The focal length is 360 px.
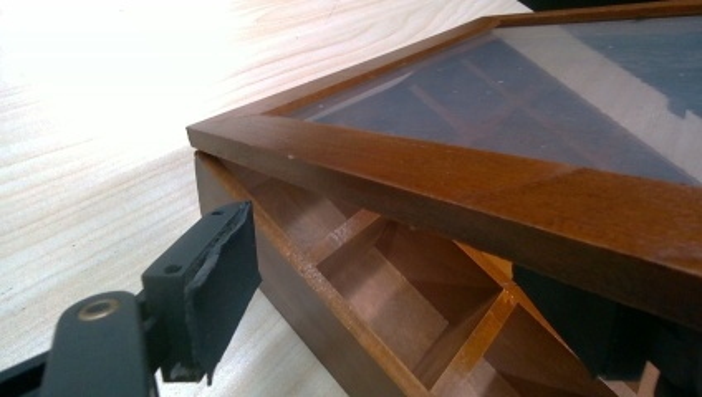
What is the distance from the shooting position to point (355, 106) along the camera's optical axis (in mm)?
179

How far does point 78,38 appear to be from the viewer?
238 millimetres

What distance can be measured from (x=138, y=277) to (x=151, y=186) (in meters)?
0.052

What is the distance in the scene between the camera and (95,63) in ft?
0.752

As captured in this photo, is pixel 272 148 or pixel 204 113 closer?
pixel 272 148

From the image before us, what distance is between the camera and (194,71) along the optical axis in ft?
0.817

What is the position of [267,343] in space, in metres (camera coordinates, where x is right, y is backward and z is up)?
(-0.038, -0.162, -0.065)

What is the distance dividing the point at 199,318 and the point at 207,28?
276mm

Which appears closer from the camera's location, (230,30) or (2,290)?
(2,290)

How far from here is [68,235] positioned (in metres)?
0.166

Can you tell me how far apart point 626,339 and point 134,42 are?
0.306m

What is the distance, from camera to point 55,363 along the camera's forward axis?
52 millimetres

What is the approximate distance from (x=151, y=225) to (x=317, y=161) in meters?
0.129

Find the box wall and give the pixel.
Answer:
(274, 286)

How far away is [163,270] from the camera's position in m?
0.066

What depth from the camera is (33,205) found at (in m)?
0.169

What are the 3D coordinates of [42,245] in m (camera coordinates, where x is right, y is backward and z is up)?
(-0.139, -0.160, -0.021)

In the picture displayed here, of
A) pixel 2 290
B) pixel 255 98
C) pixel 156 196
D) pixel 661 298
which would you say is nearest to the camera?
pixel 661 298
